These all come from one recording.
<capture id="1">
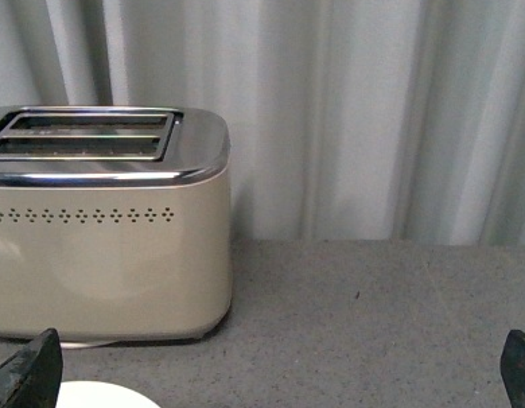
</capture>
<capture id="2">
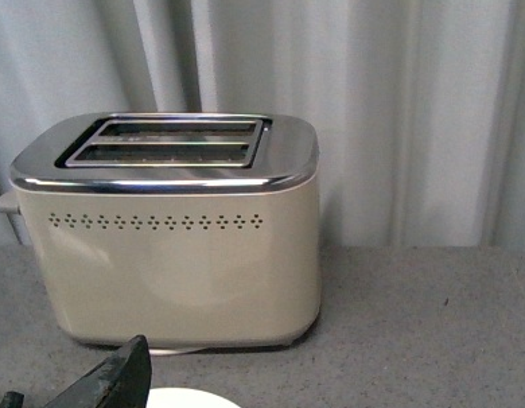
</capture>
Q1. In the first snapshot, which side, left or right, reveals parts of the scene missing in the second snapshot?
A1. right

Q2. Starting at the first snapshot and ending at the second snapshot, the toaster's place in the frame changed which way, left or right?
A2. right

